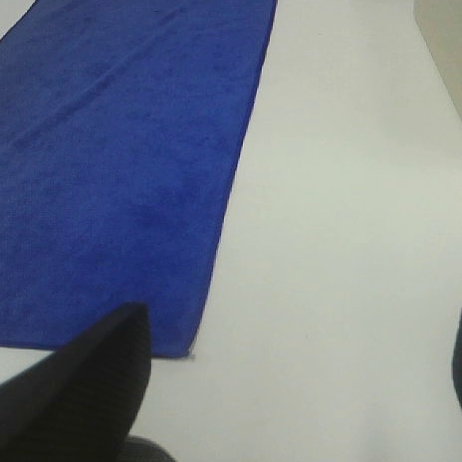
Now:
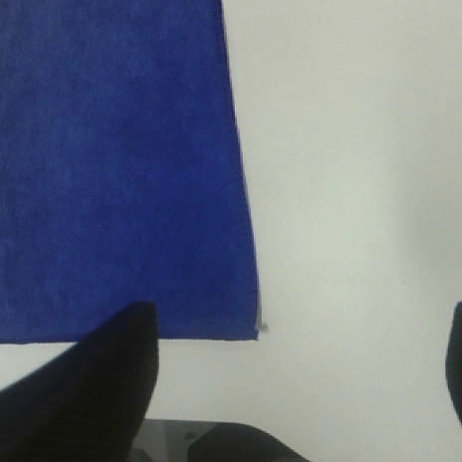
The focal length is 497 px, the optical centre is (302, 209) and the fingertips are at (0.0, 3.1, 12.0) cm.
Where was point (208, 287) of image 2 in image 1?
[159, 320]
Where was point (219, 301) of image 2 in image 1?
[165, 330]
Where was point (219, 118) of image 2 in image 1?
[213, 218]
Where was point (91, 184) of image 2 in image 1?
[97, 238]
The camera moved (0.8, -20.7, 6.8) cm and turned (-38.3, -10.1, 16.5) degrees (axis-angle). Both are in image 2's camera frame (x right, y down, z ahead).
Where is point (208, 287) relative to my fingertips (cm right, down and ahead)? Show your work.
Match in image 1: (159, 320)
Lens distortion: small
Corrected for the turn = (159, 320) rotated by (38.3, 10.1, -16.5) degrees = (234, 2)
Shift in y = 2 - 287 = -285 px
Pixels from centre = 2 - 209 = -207 px
Depth = (focal length × move down - pixels from centre × move ahead) / shift = (497 × (-20.7) - (-207) × 6.8) / (-285) = (-10287.9 - (-1407.6)) / (-285) = -8880.3 / (-285) = 31.2 cm
Right of the camera = (x - centre x) × depth / focal length = (208 - 302) × 31.2 / 497 = -5.9 cm
Down from the camera = (y - centre y) × depth / focal length = (287 - 209) × 31.2 / 497 = 4.9 cm
Offset = (right, down, depth) - fingertips = (-5.9, 4.9, 31.2) - (0.0, 3.1, 12.0) = (-5.9, 1.8, 19.2) cm
Between the fingers? no
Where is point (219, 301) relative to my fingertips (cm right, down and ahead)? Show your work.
Match in image 1: (165, 330)
Lens distortion: small
Corrected for the turn = (165, 330) rotated by (38.3, 10.1, -16.5) degrees = (244, 10)
Shift in y = 10 - 301 = -291 px
Pixels from centre = 10 - 209 = -199 px
Depth = (focal length × move down - pixels from centre × move ahead) / shift = (497 × (-20.7) - (-199) × 6.8) / (-291) = (-10287.9 - (-1353.2)) / (-291) = -8934.7 / (-291) = 30.7 cm
Right of the camera = (x - centre x) × depth / focal length = (219 - 302) × 30.7 / 497 = -5.1 cm
Down from the camera = (y - centre y) × depth / focal length = (301 - 209) × 30.7 / 497 = 5.7 cm
Offset = (right, down, depth) - fingertips = (-5.1, 5.7, 30.7) - (0.0, 3.1, 12.0) = (-5.1, 2.6, 18.7) cm
Between the fingers? no
